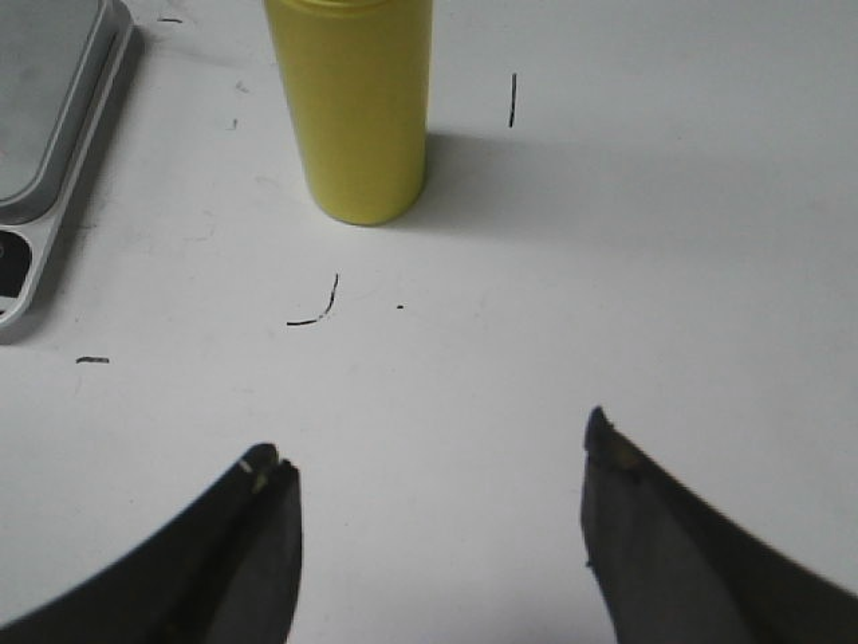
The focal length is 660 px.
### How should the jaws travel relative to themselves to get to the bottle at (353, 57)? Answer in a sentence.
I'd say 3.0 centimetres left, 7.1 centimetres up and 15.8 centimetres forward.

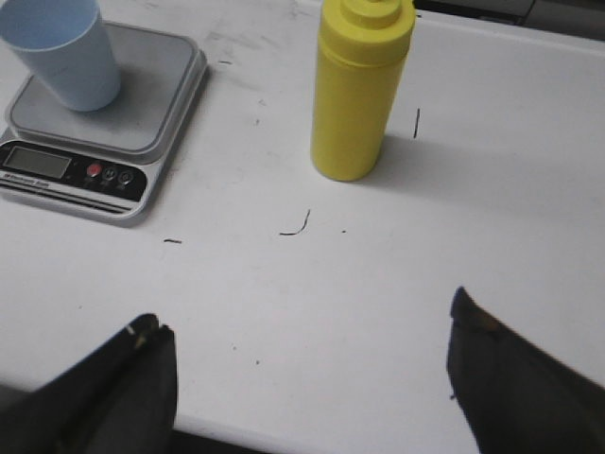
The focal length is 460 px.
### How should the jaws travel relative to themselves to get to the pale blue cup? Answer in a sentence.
I'd say 16.9 centimetres left, 6.1 centimetres up and 26.9 centimetres forward.

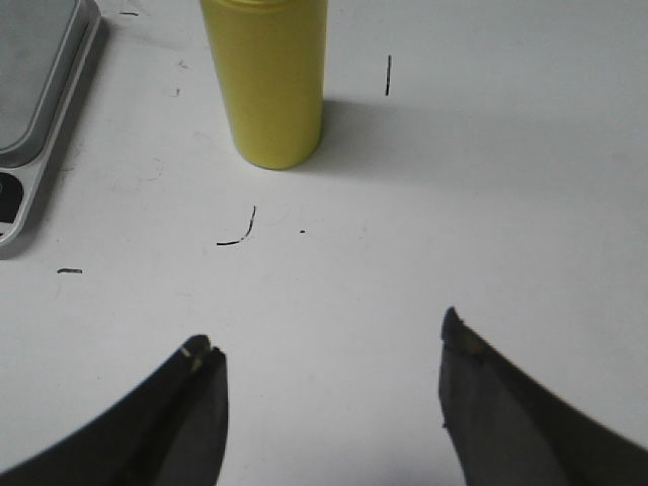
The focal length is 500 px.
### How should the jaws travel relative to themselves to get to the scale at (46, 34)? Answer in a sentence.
I'd say 19.0 centimetres left, 7.6 centimetres up and 26.5 centimetres forward.

